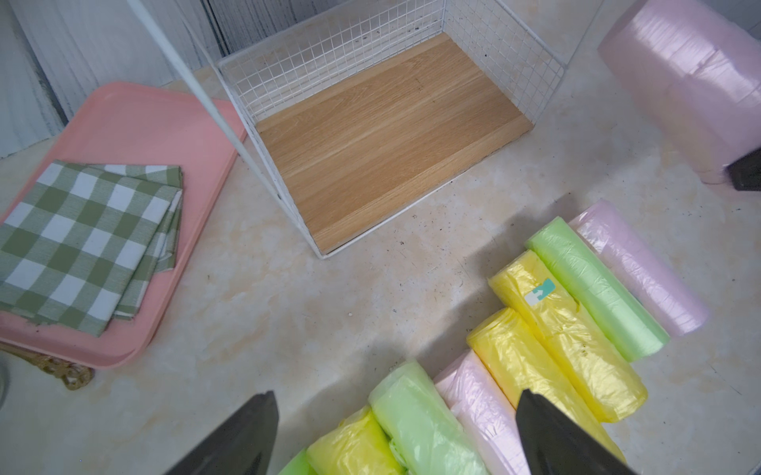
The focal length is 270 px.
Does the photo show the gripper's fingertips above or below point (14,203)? The gripper's fingertips appear below point (14,203) in the photo.
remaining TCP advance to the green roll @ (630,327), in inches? Still 4.2in.
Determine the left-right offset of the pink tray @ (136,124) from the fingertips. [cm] Close to 32.0cm left.
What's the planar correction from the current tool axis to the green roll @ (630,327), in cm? Move the gripper 19.8cm right and 6.3cm down.
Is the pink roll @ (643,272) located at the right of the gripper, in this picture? yes
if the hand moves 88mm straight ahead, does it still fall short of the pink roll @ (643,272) yes
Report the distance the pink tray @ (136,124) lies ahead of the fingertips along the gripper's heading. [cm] Roughly 30.6cm.
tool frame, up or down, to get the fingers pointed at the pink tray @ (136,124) Shift up.
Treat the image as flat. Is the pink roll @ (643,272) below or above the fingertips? In the image, the pink roll @ (643,272) is above the fingertips.
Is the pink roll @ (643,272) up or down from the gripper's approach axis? You'd move down.
